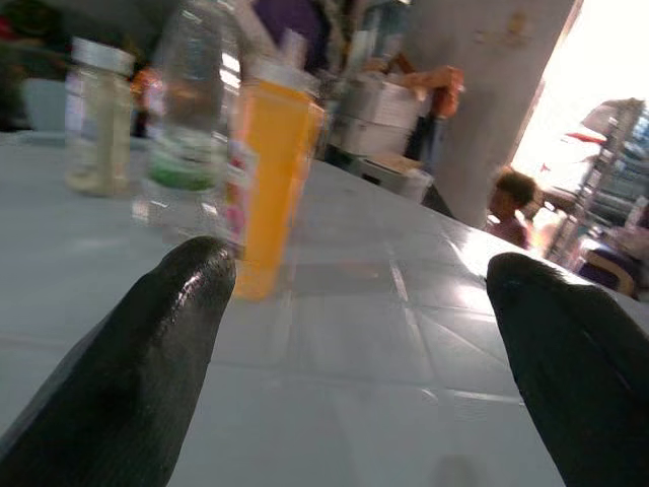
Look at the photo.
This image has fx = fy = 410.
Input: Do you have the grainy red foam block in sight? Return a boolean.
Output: false
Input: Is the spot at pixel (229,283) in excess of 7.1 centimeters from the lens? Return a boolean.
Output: true
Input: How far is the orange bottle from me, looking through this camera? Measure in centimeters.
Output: roughly 26.9 centimeters
